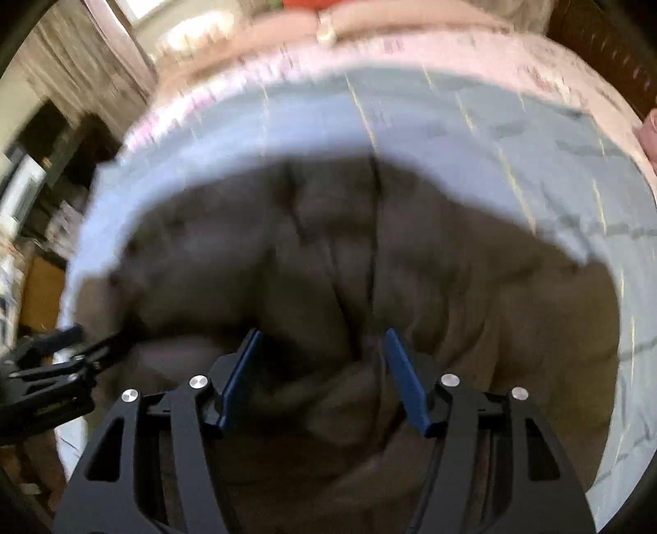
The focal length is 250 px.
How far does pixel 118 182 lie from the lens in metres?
0.432

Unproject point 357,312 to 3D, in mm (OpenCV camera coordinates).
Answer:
(19, 26, 151)

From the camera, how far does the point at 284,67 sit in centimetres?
44.2

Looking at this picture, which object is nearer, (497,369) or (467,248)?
(497,369)

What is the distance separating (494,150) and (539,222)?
0.099 metres

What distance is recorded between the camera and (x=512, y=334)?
0.123m

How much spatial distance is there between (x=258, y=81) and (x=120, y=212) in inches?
15.79

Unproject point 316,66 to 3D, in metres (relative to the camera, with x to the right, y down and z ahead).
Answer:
(-0.019, -0.427, 0.406)

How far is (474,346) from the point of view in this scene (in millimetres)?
125

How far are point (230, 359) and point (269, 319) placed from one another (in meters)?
0.058

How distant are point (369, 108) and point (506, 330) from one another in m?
0.310

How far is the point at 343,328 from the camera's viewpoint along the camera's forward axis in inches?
5.79

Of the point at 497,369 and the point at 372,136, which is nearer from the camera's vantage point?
the point at 497,369

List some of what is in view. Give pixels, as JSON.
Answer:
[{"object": "pink patterned bedcover", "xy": [472, 54]}]

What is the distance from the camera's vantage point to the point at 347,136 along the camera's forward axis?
10.89 inches

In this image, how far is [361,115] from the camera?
0.288 metres

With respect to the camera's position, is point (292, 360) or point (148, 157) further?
point (148, 157)

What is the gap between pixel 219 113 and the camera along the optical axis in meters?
0.389
